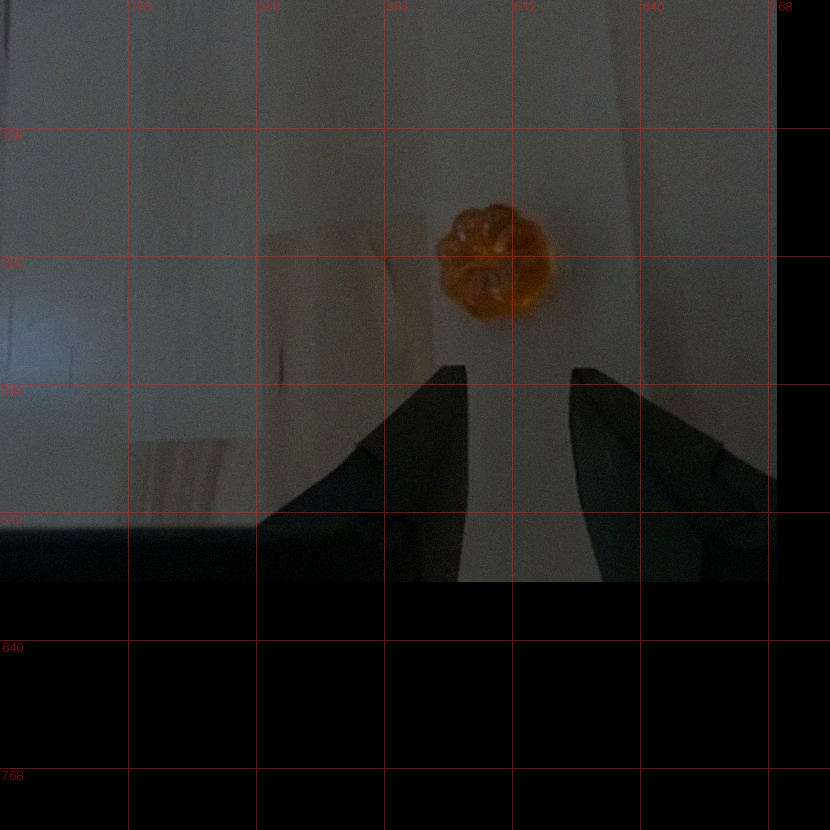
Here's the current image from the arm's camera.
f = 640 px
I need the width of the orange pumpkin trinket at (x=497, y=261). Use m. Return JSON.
{"result_m": 0.023}
